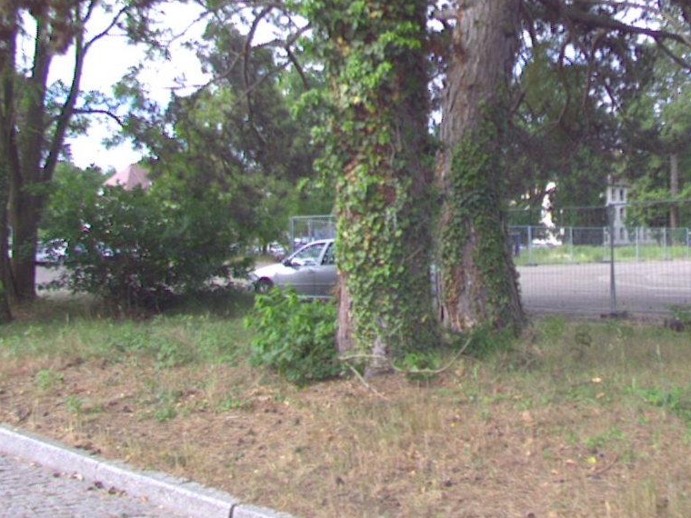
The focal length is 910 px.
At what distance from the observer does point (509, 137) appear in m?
9.83

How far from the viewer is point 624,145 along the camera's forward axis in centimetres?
1388

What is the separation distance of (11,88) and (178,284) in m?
4.39

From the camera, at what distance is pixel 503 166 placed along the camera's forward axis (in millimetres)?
9575

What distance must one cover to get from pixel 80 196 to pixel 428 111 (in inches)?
305

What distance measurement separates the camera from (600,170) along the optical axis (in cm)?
1617

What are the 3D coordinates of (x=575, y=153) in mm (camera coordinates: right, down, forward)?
(3997, -1777, 15343)

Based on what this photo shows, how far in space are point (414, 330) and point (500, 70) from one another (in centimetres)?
386

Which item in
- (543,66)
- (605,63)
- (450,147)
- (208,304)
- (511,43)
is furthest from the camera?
(208,304)

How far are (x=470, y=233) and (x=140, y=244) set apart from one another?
22.8 ft

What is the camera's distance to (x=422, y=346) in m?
7.32

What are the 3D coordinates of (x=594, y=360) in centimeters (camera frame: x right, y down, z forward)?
(236, 93, 842)

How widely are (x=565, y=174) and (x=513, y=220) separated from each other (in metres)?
8.11

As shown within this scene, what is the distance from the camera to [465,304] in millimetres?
9181

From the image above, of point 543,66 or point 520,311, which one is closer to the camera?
point 520,311

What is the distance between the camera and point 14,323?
14.7m

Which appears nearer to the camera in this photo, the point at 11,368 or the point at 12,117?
the point at 11,368

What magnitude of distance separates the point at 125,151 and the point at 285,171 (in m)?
3.40

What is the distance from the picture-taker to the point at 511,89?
9961 millimetres

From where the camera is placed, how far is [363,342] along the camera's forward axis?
23.8ft

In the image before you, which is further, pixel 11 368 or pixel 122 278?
pixel 122 278

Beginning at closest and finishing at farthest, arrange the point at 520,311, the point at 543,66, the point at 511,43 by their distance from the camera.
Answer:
the point at 520,311 → the point at 511,43 → the point at 543,66

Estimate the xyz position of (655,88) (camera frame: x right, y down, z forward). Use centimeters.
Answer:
(607, -324, 1706)
